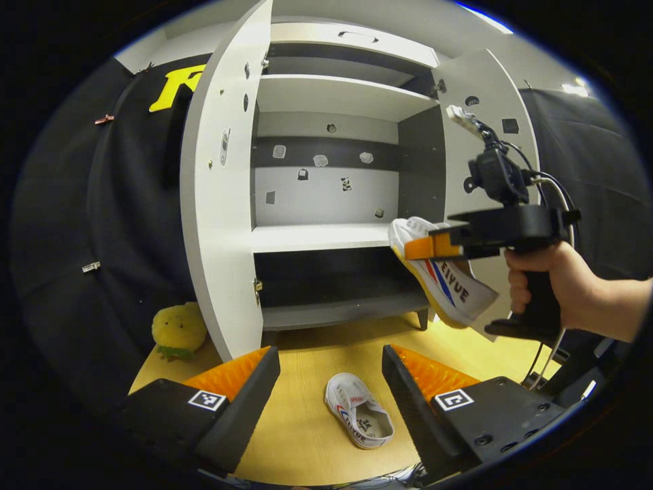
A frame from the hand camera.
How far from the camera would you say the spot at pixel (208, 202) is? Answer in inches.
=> 8
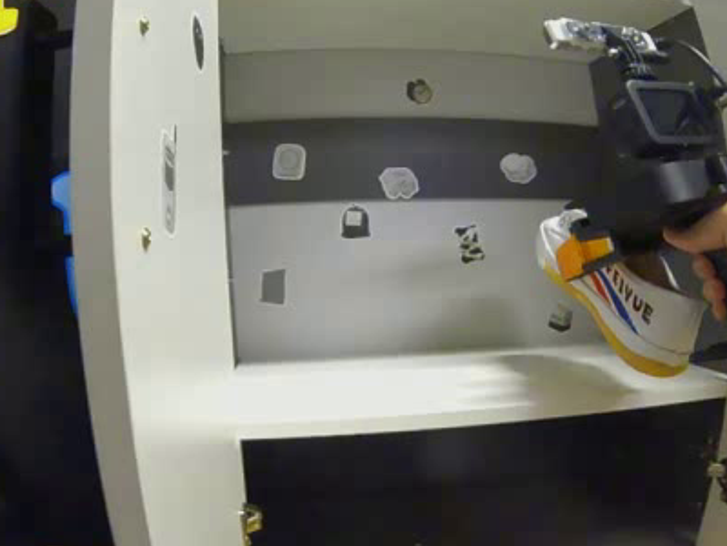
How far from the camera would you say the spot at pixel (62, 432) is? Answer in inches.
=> 28
